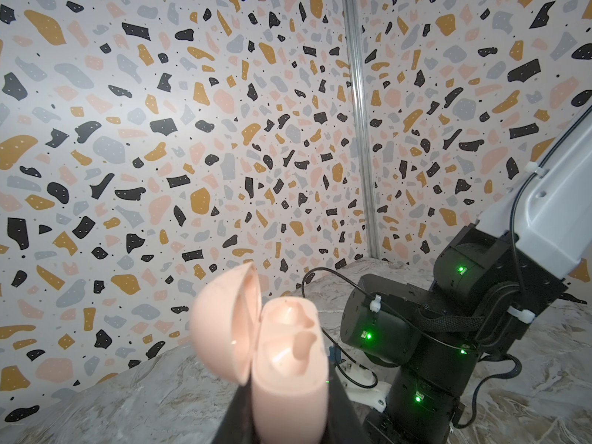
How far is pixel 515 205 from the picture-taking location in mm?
219

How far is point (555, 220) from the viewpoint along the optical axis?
198mm

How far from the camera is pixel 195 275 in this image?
66.5 centimetres

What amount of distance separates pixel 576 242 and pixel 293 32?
2.751 feet

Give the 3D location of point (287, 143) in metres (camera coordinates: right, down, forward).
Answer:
(-0.030, -0.228, 0.800)

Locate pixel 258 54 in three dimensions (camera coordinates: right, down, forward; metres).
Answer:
(-0.110, -0.441, 0.725)

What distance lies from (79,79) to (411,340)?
71.5cm

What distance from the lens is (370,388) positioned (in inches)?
11.42

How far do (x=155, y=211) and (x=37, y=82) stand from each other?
29.7cm

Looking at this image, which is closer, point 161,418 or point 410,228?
point 161,418

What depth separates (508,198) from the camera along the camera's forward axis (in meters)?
0.23

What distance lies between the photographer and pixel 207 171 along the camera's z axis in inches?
26.19

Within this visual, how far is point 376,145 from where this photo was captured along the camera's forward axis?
3.089 feet

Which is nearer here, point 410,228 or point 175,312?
point 175,312

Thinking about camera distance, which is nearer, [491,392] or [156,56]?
[491,392]

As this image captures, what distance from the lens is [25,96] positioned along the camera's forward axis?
1.504 feet

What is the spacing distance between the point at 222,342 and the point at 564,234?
0.26 metres

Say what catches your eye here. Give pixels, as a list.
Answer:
- pink charging case (289, 365)
